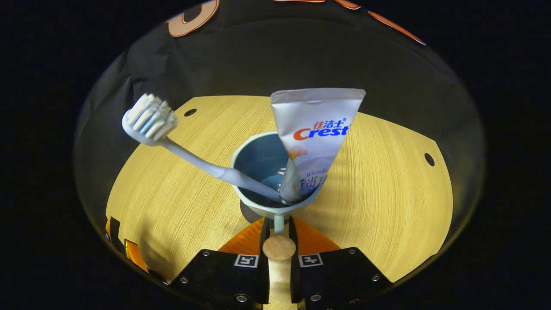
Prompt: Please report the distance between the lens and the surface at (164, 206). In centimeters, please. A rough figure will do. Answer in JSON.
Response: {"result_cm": 20}

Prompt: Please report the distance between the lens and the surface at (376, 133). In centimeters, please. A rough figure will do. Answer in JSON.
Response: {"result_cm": 29}

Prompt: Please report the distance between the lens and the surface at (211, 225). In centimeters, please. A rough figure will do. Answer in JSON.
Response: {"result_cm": 18}

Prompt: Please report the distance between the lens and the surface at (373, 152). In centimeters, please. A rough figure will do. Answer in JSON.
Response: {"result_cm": 26}

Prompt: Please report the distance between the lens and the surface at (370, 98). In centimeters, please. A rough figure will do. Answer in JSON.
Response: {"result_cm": 26}

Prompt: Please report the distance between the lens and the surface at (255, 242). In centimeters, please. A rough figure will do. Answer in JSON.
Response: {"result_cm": 8}

